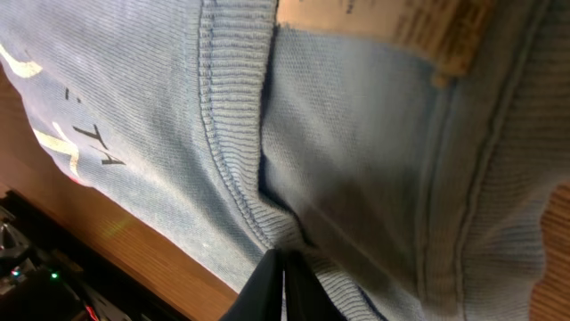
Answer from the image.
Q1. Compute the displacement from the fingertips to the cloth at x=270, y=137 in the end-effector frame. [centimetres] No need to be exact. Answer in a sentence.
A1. The move is 0 cm to the left, 4 cm up and 0 cm forward.

